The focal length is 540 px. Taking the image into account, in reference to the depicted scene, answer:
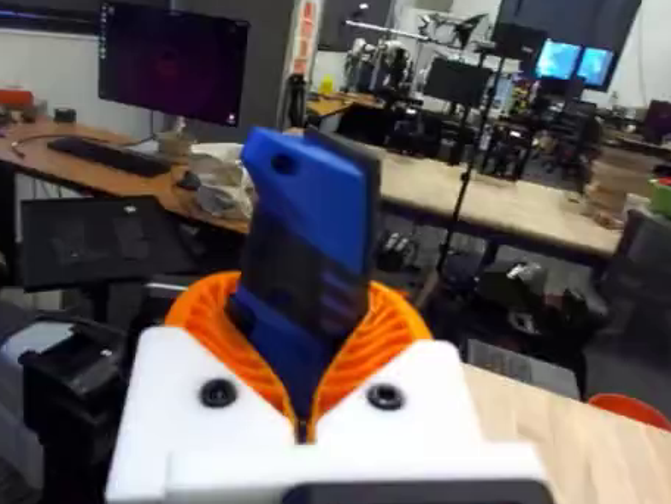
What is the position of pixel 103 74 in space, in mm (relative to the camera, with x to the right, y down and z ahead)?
(-849, -651, 1897)

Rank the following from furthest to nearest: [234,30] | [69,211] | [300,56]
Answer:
[300,56] → [234,30] → [69,211]

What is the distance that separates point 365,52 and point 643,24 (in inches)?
120.05

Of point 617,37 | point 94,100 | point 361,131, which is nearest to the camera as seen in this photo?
point 94,100

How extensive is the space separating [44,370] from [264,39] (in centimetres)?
275.6

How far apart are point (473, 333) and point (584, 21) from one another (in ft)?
15.692

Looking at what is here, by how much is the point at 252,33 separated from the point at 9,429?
9.075 ft

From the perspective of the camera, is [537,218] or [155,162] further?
[537,218]

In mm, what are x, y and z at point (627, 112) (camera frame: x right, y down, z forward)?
(3069, -1476, 5948)

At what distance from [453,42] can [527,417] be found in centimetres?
497.7

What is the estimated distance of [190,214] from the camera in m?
1.459

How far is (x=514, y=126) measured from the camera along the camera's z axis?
2768 millimetres

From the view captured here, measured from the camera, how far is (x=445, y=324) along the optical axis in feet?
6.925

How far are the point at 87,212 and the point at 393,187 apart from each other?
1347 mm

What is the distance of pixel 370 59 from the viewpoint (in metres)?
4.620

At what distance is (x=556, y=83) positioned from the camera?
5811 mm

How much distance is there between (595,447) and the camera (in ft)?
2.538

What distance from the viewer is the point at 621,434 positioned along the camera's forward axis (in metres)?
0.817

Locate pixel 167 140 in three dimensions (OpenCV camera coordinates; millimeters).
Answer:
(-587, -388, 1826)

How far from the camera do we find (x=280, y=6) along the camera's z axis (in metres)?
2.744

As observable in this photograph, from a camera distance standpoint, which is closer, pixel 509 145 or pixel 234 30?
pixel 234 30

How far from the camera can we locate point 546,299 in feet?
7.230

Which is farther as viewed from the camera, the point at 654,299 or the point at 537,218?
the point at 537,218
